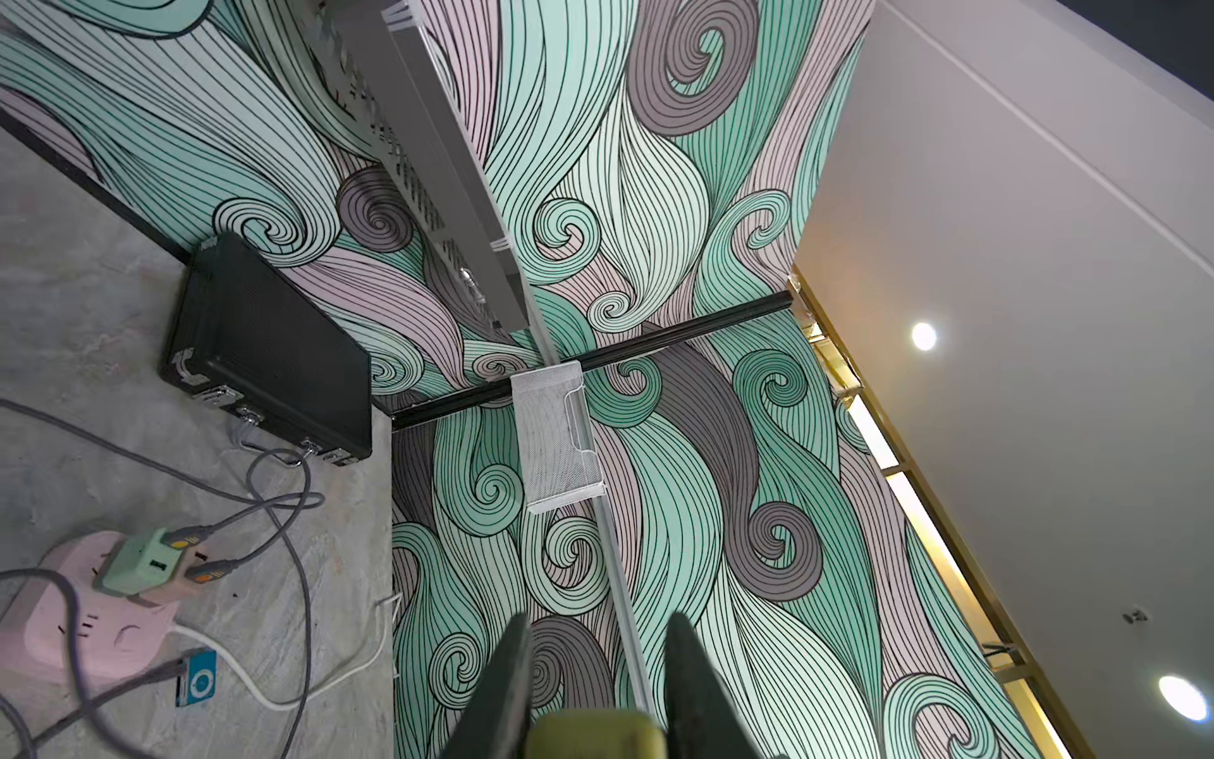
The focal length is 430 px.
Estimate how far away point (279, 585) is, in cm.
54.8
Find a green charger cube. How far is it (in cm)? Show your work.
Pixel: (141, 567)
Edges: (128, 538), (147, 589)
Apparent span = sqrt((147 - 128)**2 + (589 - 538)**2) = 54 px
True span ~ 4.7 cm
Distance from the camera = focal length * true span / apparent span = 430 * 4.7 / 54 = 37.4 cm
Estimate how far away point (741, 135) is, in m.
0.636
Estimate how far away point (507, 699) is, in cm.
7.0
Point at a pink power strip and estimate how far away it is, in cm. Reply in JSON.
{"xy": [124, 630], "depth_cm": 35.3}
